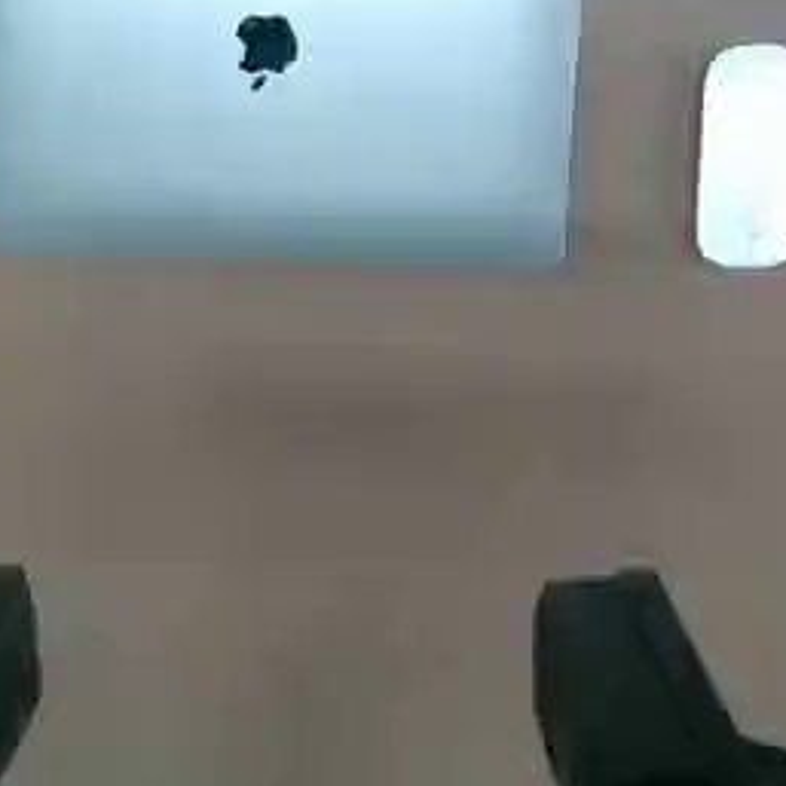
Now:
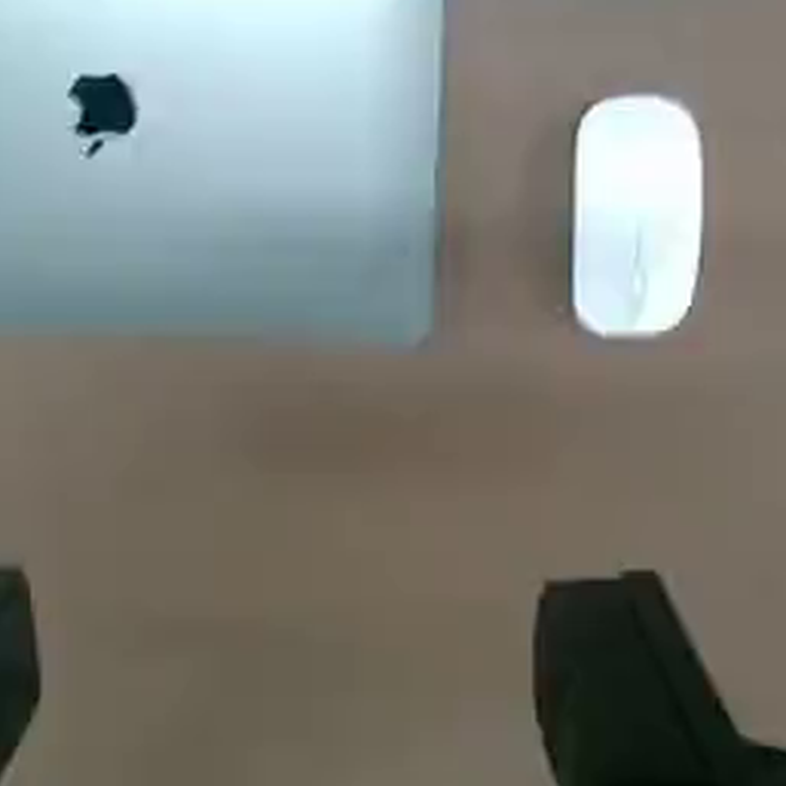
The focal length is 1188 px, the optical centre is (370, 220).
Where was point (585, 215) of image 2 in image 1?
[709, 156]
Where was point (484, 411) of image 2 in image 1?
[607, 339]
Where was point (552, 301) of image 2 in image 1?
[675, 237]
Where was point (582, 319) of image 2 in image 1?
[704, 253]
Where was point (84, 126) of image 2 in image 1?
[246, 65]
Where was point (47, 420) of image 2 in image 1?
[200, 341]
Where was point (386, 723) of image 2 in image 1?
[506, 631]
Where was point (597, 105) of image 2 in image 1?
[725, 53]
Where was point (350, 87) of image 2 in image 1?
[493, 33]
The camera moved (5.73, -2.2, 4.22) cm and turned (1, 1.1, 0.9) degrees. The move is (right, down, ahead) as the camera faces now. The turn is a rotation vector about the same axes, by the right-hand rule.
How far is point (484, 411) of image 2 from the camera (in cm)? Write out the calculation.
In image 1: (607, 339)
Lens distortion: small
Corrected for the turn = (607, 339) rotated by (-1, -1.1, -0.9) degrees = (586, 356)
Parallax in x = 586 - 484 = 102 px
Pixels from centre = 586 - 370 = 216 px
Depth = (focal length * move right - pixels from centre * move ahead) / parallax = (1188 * 5.73 - 216 * 4.22) / 102 = (6807.24 - 911.52) / 102 = 5895.72 / 102 = 57.8 cm
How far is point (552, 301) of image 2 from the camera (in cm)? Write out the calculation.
In image 1: (675, 237)
Lens distortion: small
Corrected for the turn = (675, 237) rotated by (-1, -1.1, -0.9) degrees = (651, 253)
Parallax in x = 651 - 552 = 99 px
Pixels from centre = 651 - 370 = 281 px
Depth = (focal length * move right - pixels from centre * move ahead) / parallax = (1188 * 5.73 - 281 * 4.22) / 99 = (6807.24 - 1185.82) / 99 = 5621.42 / 99 = 56.8 cm
